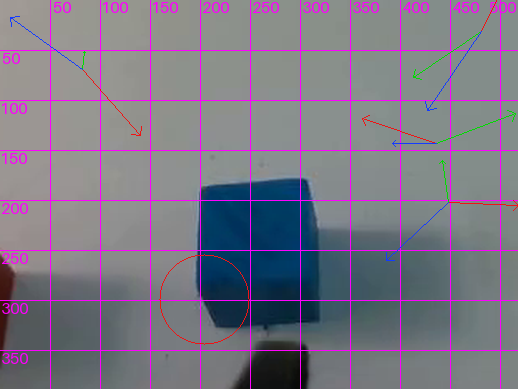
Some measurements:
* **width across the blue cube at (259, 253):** 5.1 cm
